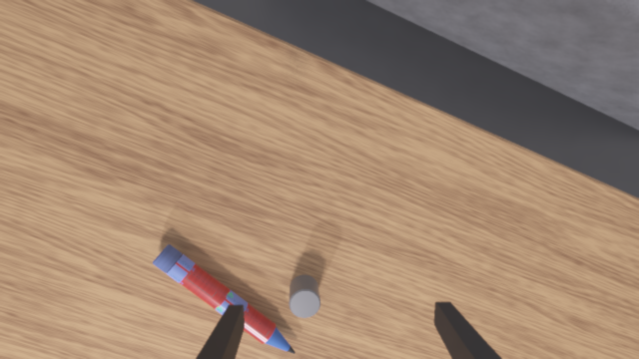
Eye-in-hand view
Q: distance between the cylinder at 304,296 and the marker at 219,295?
~6 cm.
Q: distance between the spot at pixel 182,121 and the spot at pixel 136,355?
~19 cm.
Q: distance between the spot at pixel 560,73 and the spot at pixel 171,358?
~119 cm.
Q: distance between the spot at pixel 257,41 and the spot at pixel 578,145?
~136 cm.
